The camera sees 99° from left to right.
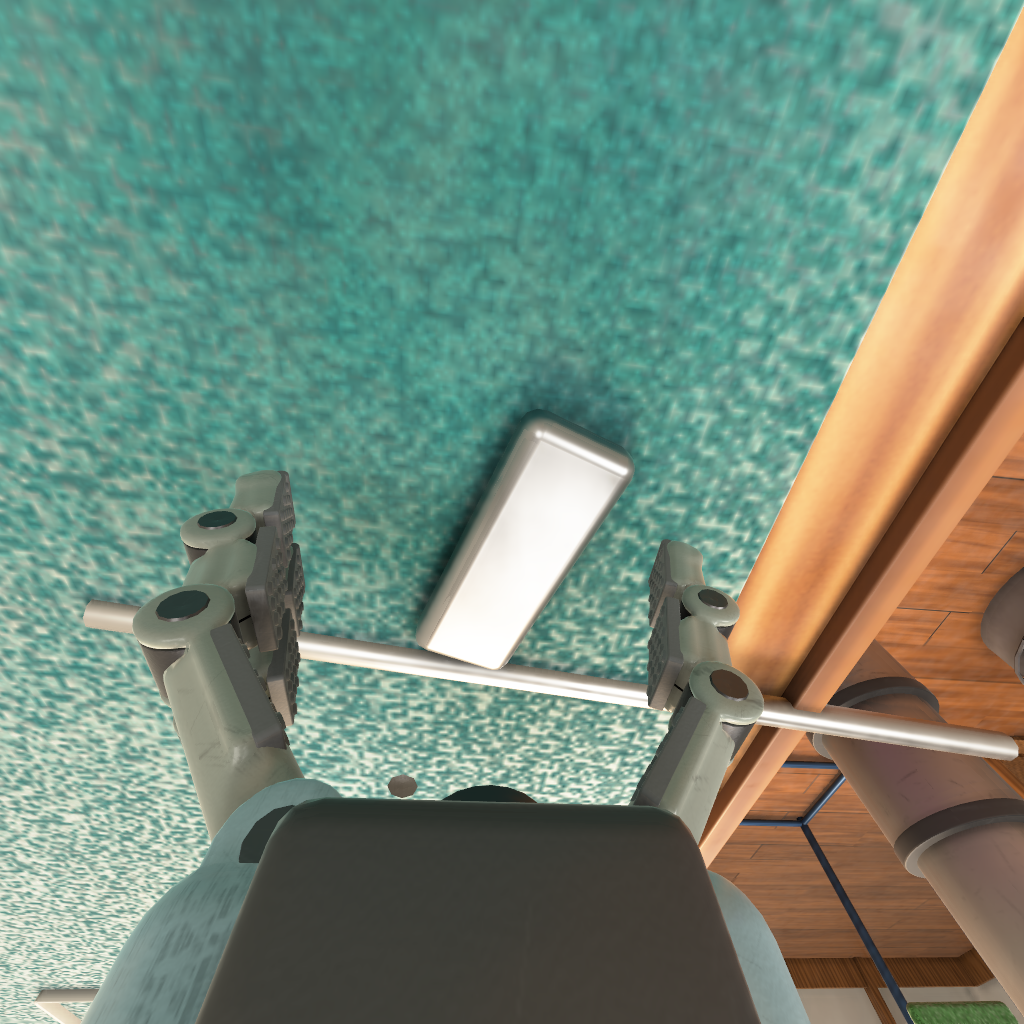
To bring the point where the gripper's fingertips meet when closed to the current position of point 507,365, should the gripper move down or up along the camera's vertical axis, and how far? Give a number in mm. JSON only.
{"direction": "up", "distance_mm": 65}

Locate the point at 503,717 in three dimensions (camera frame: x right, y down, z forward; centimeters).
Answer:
(-0.5, 12.2, 25.7)

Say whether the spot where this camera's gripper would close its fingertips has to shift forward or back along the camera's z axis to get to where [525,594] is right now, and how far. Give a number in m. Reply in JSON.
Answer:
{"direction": "forward", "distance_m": 0.047}

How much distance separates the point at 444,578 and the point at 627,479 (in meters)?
0.09

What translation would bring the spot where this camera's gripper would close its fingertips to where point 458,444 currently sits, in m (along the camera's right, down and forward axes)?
(-0.011, -0.039, 0.026)

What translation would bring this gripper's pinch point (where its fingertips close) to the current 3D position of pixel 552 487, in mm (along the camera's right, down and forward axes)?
(26, -21, 21)

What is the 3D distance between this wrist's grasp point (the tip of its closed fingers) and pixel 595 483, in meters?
0.05

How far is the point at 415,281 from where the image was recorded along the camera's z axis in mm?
143

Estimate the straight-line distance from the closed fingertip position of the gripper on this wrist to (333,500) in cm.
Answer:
7.7

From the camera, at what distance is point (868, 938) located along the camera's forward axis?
4.936 feet

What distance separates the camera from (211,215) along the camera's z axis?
0.433 ft

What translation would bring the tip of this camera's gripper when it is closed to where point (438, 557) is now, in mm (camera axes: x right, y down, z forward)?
(-24, 9, 53)

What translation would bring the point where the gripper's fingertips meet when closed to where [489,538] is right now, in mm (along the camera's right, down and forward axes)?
(1, -1, 32)

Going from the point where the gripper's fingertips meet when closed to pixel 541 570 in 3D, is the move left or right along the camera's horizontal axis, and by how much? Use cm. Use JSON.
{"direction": "right", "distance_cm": 2.3}

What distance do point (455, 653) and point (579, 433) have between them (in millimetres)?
121

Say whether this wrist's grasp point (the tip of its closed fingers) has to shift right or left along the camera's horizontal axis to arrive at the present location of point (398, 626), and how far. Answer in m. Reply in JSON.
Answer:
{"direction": "left", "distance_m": 0.047}

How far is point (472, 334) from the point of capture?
15.1cm

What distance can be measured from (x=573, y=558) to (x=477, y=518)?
0.146 feet

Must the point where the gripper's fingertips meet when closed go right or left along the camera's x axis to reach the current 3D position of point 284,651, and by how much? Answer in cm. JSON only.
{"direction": "left", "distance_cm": 4.5}

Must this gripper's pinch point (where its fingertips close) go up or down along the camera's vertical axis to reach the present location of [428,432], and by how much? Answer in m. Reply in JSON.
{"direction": "up", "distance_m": 0.043}
